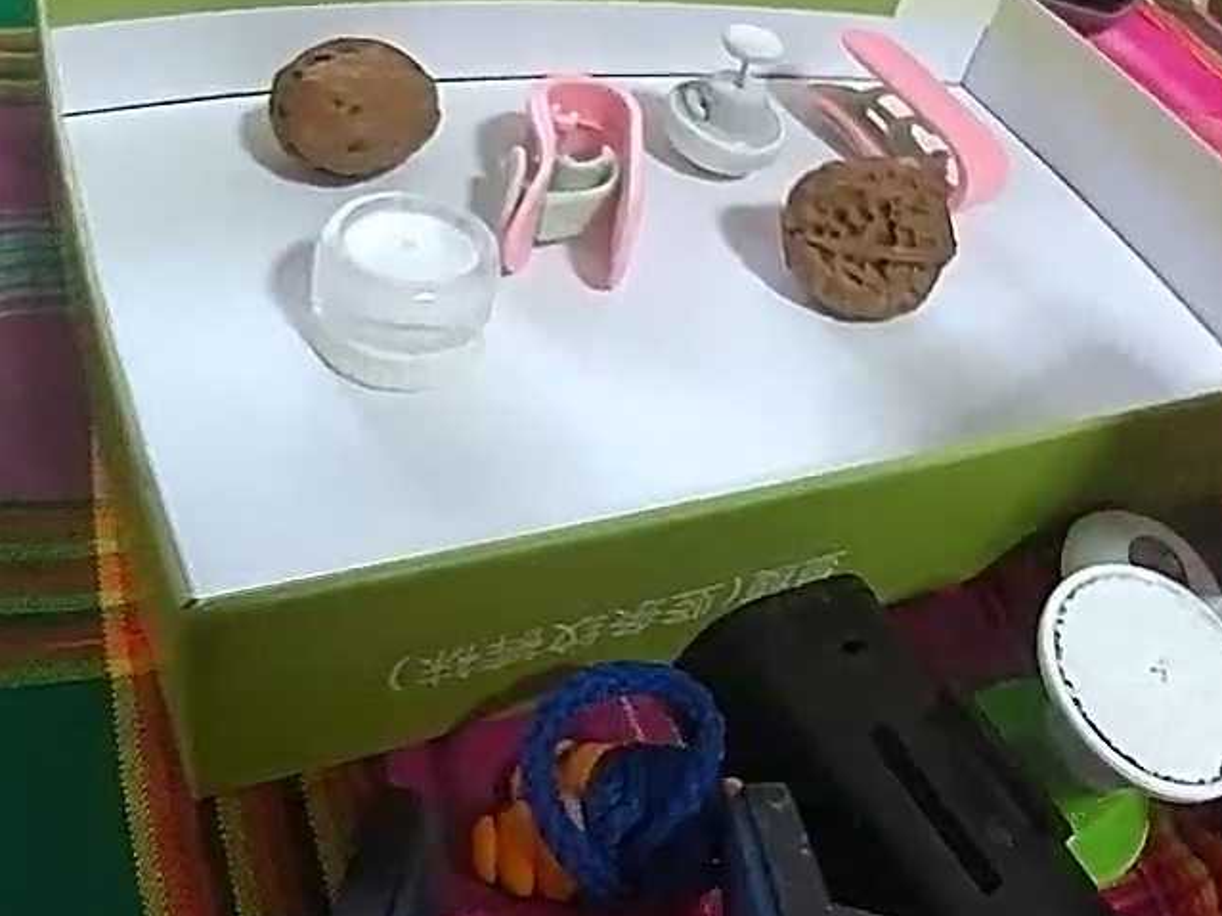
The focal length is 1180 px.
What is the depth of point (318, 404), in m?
0.167
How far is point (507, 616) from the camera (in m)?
0.120
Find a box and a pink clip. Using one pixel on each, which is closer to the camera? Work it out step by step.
Box: at (360, 572), depth ≈ 10.5 cm
Pink clip: at (582, 123), depth ≈ 21.0 cm
Compare the depths: 10.5 < 21.0
Answer: box
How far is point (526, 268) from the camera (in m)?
0.198
